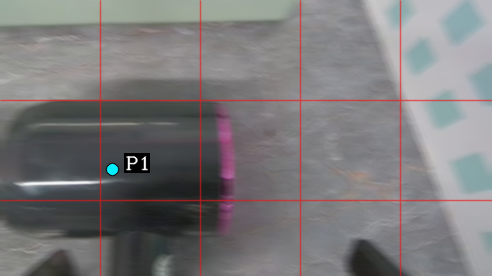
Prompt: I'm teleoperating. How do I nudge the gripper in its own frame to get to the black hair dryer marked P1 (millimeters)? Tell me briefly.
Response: Should be 48 millimeters left, 3 millimeters up and 49 millimeters forward.

